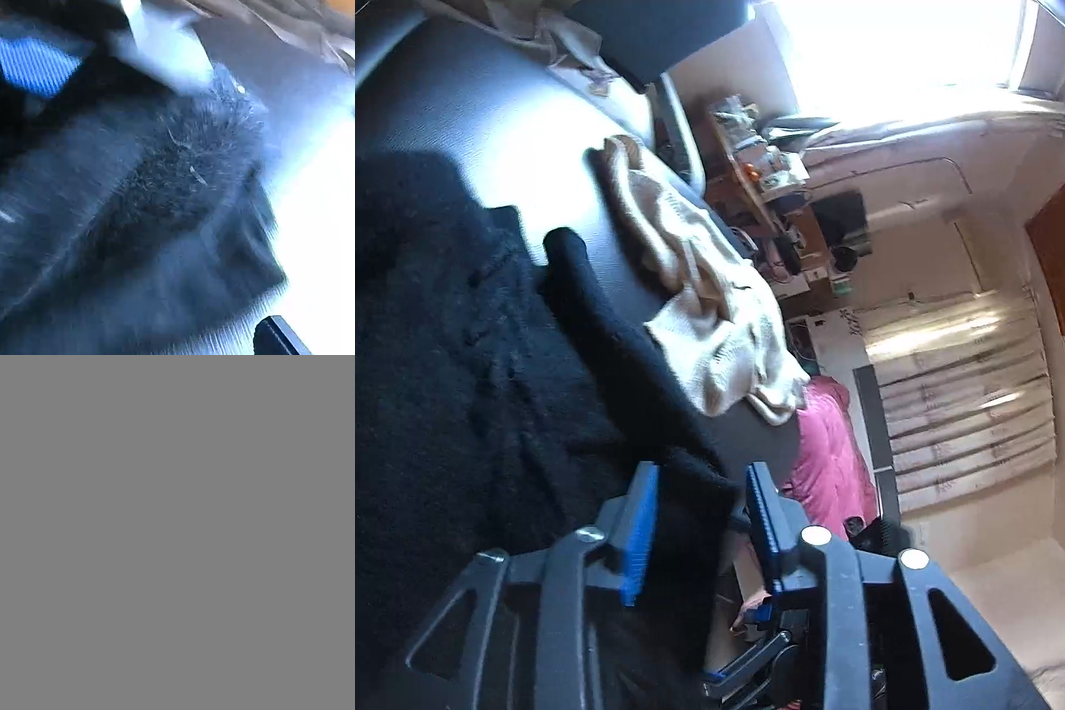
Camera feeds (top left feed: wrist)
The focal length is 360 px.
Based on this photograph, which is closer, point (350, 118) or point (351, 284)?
point (351, 284)

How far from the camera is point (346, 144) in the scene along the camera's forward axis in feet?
0.925

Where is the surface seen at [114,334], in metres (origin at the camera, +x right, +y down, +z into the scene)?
(-0.023, 0.063, 0.130)

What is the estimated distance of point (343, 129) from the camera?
0.302 meters

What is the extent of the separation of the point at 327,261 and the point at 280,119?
0.138m

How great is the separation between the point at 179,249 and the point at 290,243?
65 millimetres

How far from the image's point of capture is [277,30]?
2.316 feet

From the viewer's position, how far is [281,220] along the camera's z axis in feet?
0.650

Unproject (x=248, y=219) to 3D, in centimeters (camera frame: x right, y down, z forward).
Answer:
(3.9, 2.2, 19.1)

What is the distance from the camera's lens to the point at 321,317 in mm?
155

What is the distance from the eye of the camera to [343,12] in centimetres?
78.1

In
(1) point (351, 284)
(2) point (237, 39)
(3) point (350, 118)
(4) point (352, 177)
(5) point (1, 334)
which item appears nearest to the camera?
(5) point (1, 334)

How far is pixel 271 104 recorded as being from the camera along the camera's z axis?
0.987ft

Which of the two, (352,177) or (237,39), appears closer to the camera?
(352,177)

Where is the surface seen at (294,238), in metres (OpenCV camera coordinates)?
(0.066, 0.032, 0.190)

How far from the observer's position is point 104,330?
0.428 ft

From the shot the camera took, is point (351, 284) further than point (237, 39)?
No

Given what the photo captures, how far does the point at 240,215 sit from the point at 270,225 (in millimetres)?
18

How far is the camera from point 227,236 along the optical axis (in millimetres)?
179

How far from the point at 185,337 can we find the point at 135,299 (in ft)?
0.089

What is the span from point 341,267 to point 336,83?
280 mm

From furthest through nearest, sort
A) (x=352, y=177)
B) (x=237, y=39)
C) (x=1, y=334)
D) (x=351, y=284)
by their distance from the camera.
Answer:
(x=237, y=39), (x=352, y=177), (x=351, y=284), (x=1, y=334)

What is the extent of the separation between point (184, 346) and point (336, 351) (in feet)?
0.253
